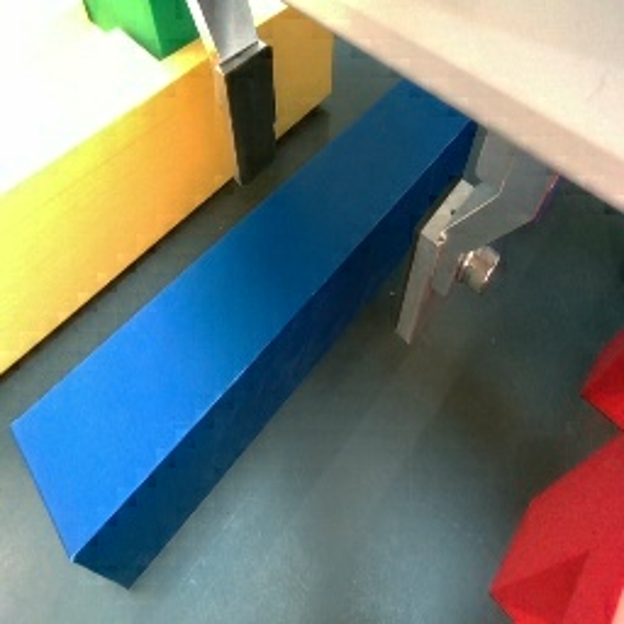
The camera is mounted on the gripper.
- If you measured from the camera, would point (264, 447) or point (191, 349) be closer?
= point (191, 349)
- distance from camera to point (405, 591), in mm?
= 119
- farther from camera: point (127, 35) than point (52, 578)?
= yep
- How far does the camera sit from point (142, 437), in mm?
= 102
